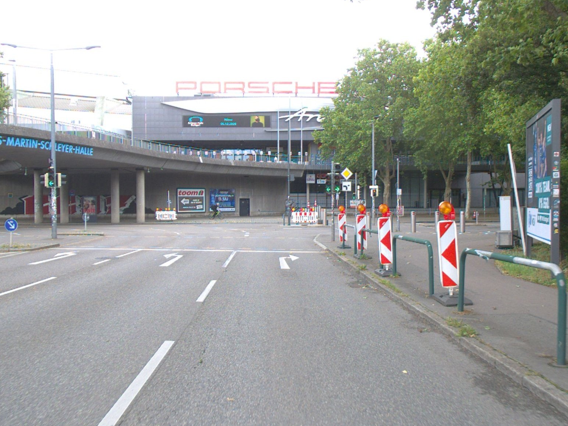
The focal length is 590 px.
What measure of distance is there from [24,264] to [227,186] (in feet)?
187

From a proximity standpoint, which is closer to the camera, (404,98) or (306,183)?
(404,98)

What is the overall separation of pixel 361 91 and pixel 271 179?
18437 millimetres

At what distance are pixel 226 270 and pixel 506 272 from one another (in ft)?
21.8

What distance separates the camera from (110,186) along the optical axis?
67.8 meters

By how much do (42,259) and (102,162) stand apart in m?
36.2

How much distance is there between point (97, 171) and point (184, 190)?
34.0 ft

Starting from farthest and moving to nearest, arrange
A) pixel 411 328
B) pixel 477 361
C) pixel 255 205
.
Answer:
pixel 255 205 > pixel 411 328 > pixel 477 361

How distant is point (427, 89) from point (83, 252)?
16.3 meters

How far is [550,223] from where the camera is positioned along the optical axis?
1221 centimetres

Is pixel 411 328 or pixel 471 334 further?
pixel 411 328

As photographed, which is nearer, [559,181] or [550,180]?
[550,180]

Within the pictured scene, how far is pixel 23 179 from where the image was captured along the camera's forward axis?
221 ft

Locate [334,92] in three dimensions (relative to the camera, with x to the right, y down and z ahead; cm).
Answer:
(625, -1425, 7342)

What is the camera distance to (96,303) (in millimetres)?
9565

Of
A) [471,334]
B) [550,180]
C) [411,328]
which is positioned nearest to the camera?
[471,334]

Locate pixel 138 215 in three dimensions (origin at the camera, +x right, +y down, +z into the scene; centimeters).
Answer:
(-1452, 26, 5914)

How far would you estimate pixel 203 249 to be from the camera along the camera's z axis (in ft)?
73.8

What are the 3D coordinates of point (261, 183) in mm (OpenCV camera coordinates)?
(-2839, -3655, 75765)

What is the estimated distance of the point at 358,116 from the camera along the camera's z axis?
65.7 metres

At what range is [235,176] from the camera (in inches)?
2883

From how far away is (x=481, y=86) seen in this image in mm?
22346

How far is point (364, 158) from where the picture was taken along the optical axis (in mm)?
72332
